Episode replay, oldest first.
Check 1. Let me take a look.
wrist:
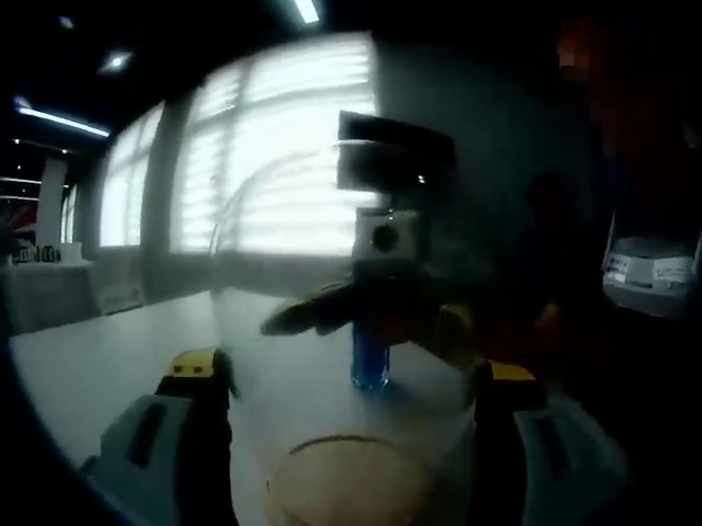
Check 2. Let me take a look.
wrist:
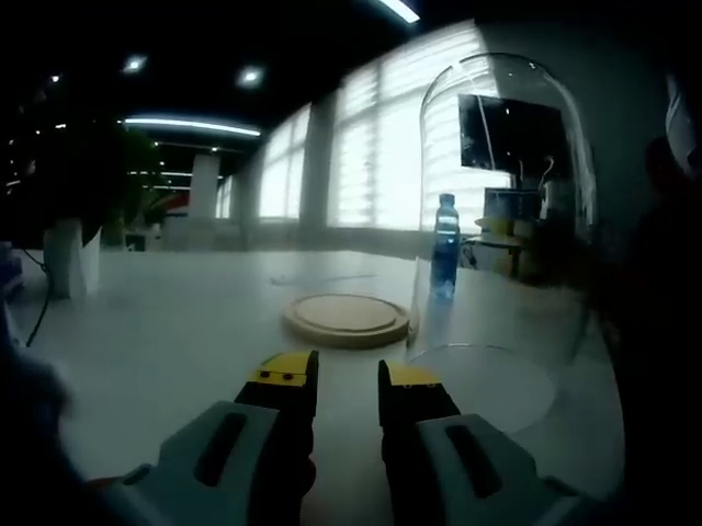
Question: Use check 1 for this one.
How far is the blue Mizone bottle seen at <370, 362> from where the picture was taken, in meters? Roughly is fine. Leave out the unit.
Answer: 0.3

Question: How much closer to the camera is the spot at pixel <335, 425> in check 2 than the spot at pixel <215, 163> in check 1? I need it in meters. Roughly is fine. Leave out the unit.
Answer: 1.4

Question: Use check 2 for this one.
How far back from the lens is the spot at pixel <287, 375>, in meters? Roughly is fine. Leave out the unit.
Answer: 0.1

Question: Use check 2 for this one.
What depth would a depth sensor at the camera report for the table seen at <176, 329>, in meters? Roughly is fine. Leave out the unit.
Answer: 0.2

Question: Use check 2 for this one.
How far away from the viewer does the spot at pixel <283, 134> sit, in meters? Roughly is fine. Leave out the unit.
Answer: 3.4

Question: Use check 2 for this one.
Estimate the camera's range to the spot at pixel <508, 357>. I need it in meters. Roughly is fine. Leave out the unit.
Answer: 0.2

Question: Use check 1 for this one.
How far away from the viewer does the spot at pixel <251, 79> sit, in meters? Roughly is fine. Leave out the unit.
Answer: 1.4

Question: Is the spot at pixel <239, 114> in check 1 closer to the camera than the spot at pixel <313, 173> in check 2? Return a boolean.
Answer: True

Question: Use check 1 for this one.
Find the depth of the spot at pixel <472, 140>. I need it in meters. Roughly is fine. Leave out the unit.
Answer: 1.2

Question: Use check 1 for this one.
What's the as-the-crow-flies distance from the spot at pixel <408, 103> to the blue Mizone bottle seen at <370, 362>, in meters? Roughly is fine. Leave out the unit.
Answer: 1.5

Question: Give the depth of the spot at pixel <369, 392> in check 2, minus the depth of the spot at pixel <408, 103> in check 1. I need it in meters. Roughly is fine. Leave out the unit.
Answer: -1.1

